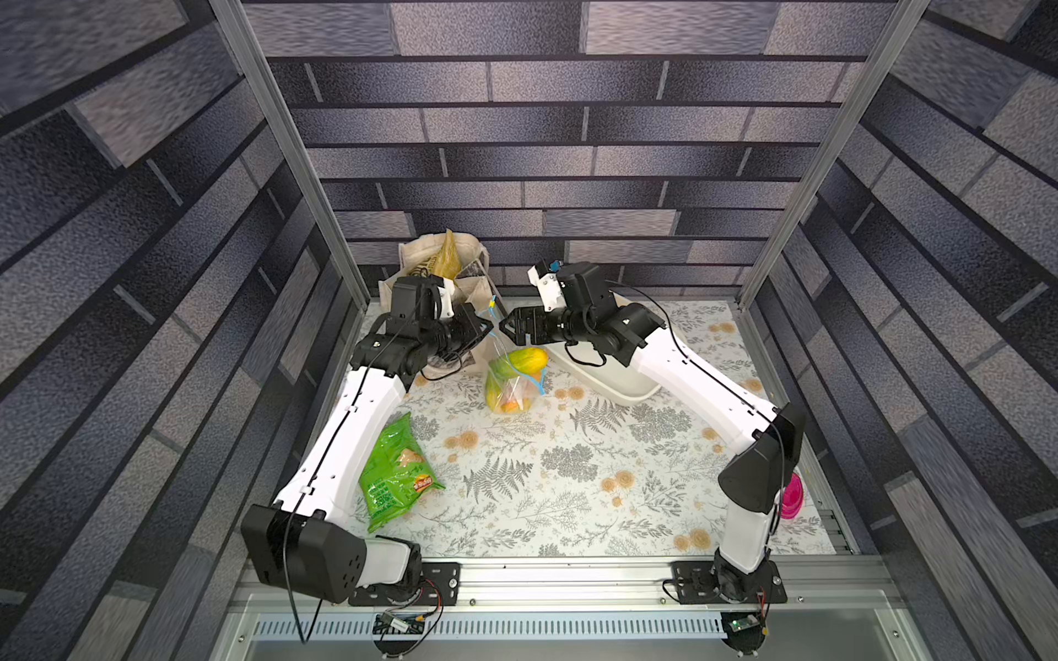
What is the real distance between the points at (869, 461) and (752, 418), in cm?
55.8
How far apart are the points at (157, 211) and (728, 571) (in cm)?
104.6
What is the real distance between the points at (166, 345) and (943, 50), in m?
1.323
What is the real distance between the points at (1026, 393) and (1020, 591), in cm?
28.0
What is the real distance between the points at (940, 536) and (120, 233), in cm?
132.2
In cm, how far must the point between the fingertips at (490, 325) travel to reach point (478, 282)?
14.0
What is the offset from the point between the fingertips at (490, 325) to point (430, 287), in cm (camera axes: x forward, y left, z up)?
-18.2, 6.8, 5.2
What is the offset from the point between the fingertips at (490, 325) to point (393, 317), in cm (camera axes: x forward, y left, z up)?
-19.5, 11.7, 0.7
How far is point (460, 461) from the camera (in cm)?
91.3
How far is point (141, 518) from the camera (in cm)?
56.4
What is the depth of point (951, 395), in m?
0.648
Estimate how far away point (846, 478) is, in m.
0.871
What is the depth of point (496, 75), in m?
0.809
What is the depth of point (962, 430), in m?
0.630
